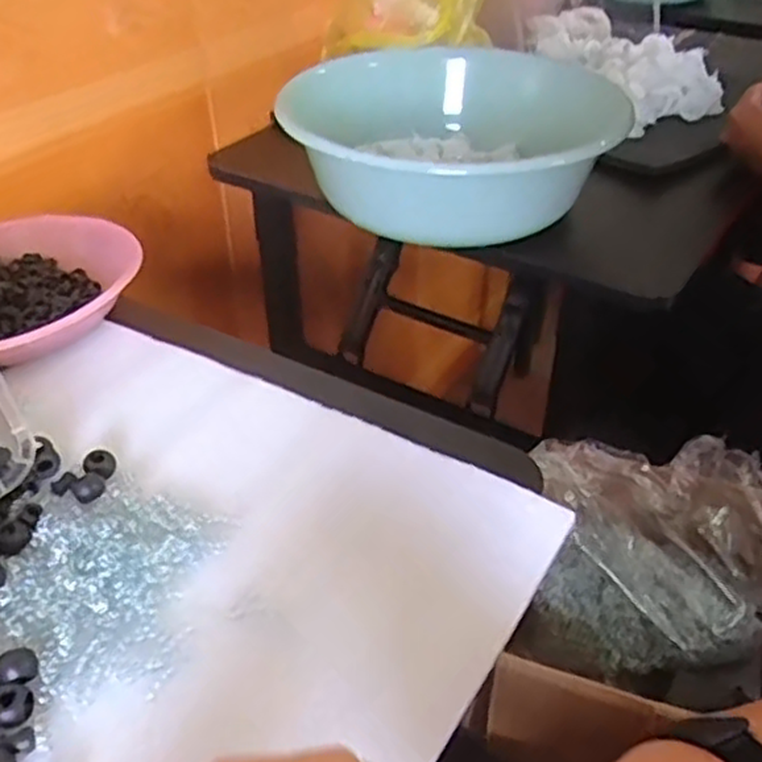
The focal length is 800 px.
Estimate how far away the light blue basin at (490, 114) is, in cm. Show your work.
Edge pixels: (272, 114), (633, 114)
Real span ≈ 32.3 cm
Apparent span = 633 - 272 = 361 px
Depth = focal length · real span / apparent span = 800 · 32.3 / 361 = 71.6 cm
